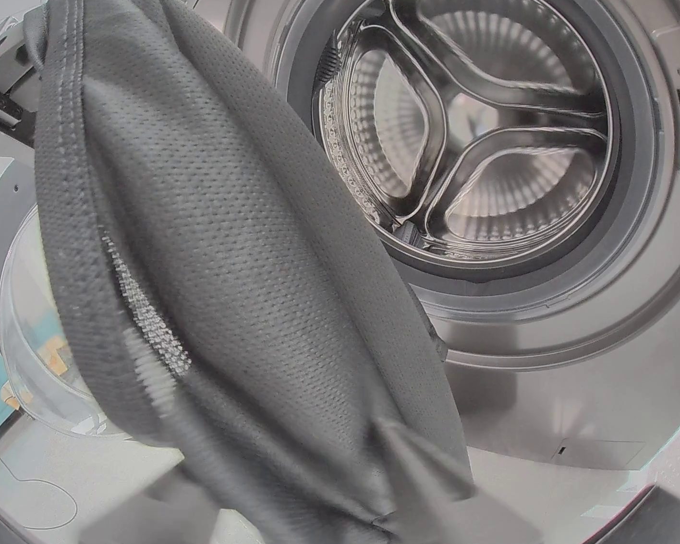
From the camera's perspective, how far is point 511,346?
0.724ft

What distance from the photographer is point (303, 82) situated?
0.213m

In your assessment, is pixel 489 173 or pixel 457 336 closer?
pixel 457 336

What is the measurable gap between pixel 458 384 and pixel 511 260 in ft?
0.523

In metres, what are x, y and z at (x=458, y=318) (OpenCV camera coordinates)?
(0.122, 0.045, 0.243)

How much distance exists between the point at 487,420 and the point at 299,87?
0.459 meters

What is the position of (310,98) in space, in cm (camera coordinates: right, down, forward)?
(-2.6, -18.7, 23.9)

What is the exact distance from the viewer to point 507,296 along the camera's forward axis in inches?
8.15

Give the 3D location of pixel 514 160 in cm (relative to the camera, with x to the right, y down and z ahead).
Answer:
(29.6, -18.8, 36.5)

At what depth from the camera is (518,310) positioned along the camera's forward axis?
0.661 feet

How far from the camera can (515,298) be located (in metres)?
0.202

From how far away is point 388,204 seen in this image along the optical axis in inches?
21.32

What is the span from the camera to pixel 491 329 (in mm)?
226

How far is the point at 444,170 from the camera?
0.435 metres

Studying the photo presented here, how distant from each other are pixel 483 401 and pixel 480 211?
33.1 centimetres

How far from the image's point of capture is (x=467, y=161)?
403 mm

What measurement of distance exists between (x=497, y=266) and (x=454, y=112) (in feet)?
0.893

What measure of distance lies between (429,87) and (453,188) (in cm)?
18.5

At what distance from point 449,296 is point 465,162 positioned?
11.49 inches
